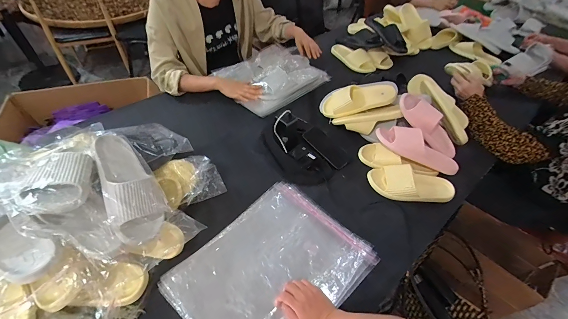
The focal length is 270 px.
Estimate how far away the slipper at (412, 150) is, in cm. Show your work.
Edges: (375, 130), (458, 164)
Real size parallel to the image plane ≈ 26.9 cm
Size in the image = √((458 − 375)² + (164 − 130)²) = 90 px
Depth = focal length × real size / size in the image = 270 × 26.9 / 90 = 80.7 cm
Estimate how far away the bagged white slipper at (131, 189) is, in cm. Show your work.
Edges: (104, 133), (150, 239)
Real size parallel to the image plane ≈ 24.6 cm
Size in the image = √((150 − 104)² + (239 − 133)²) = 116 px
Depth = focal length × real size / size in the image = 270 × 24.6 / 116 = 57.3 cm
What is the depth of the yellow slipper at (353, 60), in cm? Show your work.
Edges: (331, 53), (372, 61)
Real size parallel to the image plane ≈ 19.1 cm
Size in the image = √((372 − 331)² + (61 − 53)²) = 42 px
Depth = focal length × real size / size in the image = 270 × 19.1 / 42 = 122.8 cm
